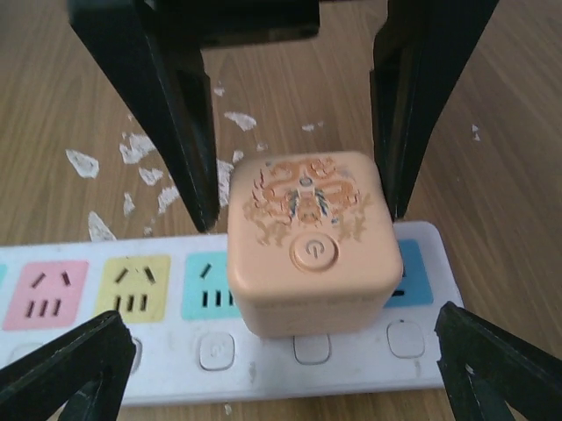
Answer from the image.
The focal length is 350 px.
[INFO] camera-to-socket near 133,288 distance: 166 millimetres.
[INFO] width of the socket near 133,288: 33 millimetres.
